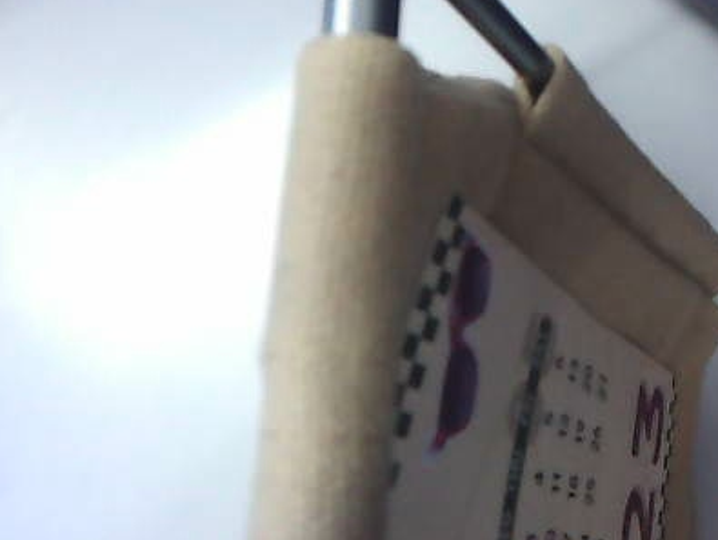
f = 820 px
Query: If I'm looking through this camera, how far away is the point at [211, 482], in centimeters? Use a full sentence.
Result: The depth of the point at [211, 482] is 26 centimetres.
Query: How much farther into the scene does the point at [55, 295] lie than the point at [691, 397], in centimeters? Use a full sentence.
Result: The additional distance from the camera to the point at [55, 295], beyond the point at [691, 397], is 10 centimetres.
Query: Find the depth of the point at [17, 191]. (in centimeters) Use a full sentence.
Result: In this image, the depth of the point at [17, 191] is roughly 31 centimetres.
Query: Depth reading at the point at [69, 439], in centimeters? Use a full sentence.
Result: The z-distance from the camera to the point at [69, 439] is 28 centimetres.
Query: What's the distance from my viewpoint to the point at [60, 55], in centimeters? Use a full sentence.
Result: From the viewpoint of this photo, the point at [60, 55] is 33 centimetres away.
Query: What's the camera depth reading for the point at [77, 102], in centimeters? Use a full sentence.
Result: The distance between the lens and the point at [77, 102] is 32 centimetres.
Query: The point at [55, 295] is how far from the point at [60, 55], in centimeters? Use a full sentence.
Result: A straight line from the point at [60, 55] to the point at [55, 295] would be 10 centimetres long.
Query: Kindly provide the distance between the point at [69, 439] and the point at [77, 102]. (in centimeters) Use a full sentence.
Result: The estimated distance from the point at [77, 102] to the point at [69, 439] is 12 centimetres.
